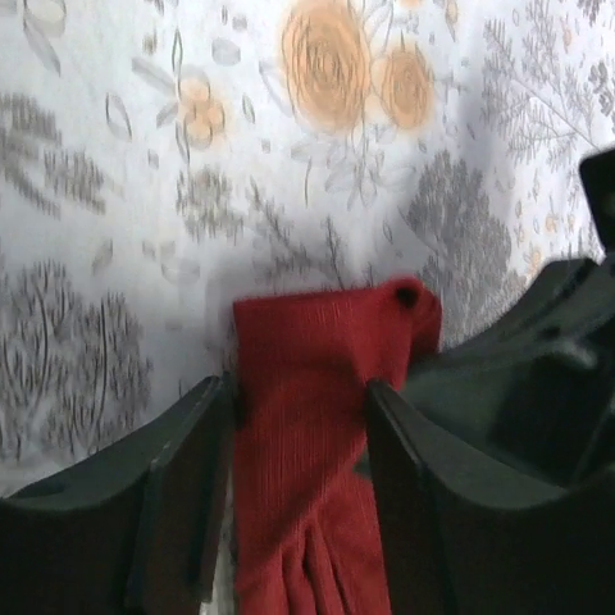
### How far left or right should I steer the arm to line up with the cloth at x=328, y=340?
0.3in right

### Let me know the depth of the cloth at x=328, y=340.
5.6in

